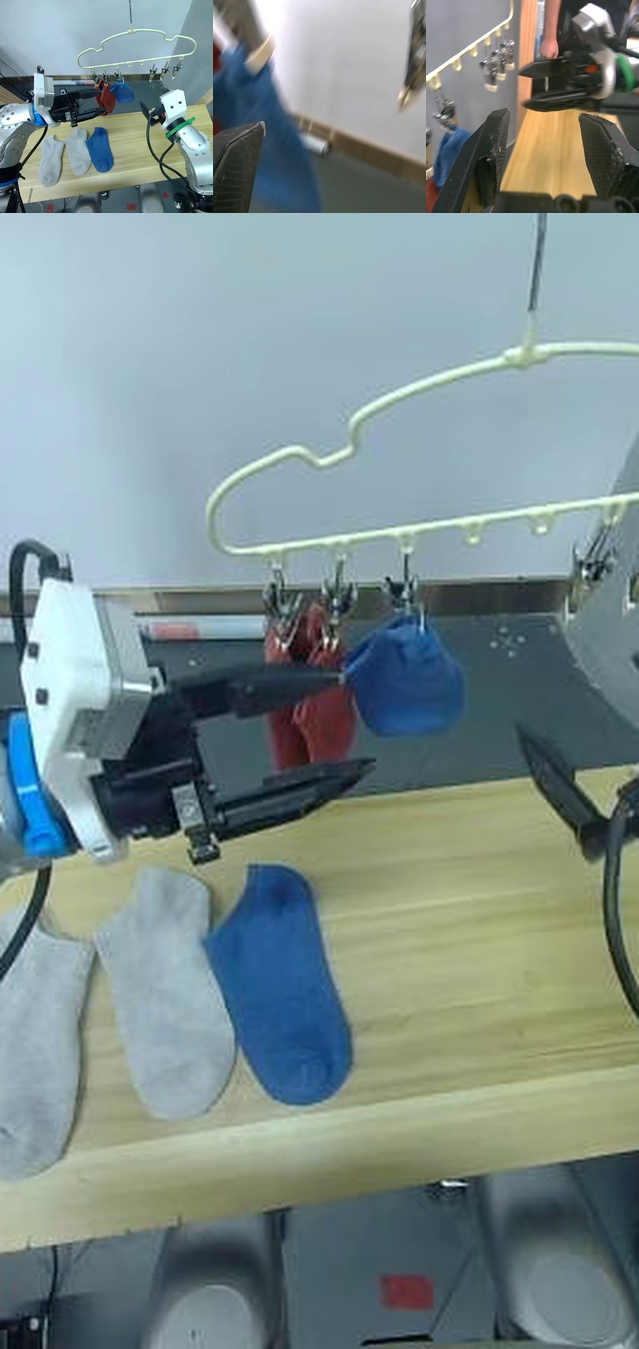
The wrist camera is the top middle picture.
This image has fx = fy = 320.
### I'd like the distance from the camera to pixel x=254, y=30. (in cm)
22.7

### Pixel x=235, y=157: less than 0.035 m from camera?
No.

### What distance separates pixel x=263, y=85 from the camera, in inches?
9.0

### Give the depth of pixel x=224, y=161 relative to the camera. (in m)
0.076

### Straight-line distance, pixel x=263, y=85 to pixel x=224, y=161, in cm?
15.7

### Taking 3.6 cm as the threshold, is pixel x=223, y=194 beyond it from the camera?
Yes.

